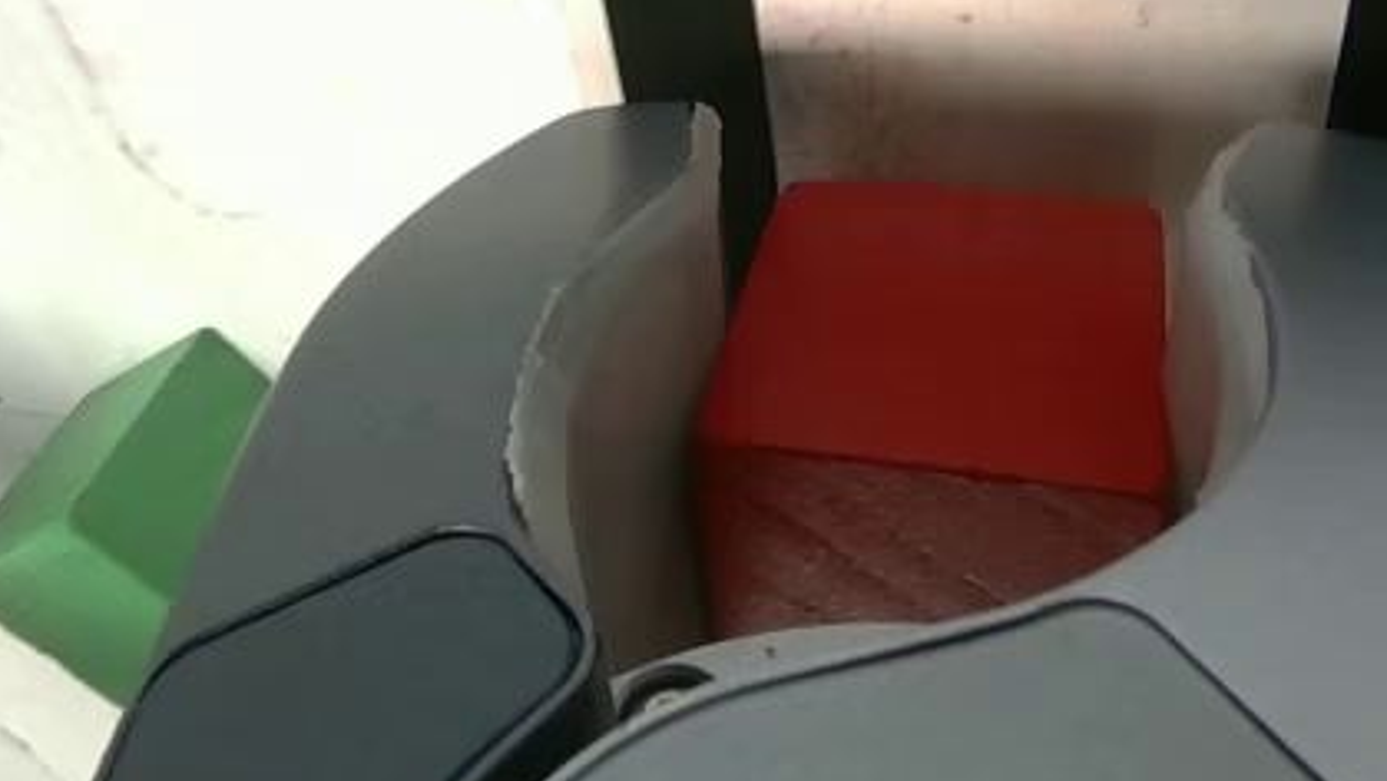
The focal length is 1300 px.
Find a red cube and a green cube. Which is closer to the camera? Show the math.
Red cube: at (941, 385), depth ≈ 11.4 cm
Green cube: at (114, 501), depth ≈ 18.5 cm
Depths: 11.4 < 18.5
Closer: red cube
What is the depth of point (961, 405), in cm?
11.2
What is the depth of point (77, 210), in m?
0.196
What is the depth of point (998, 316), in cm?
12.1
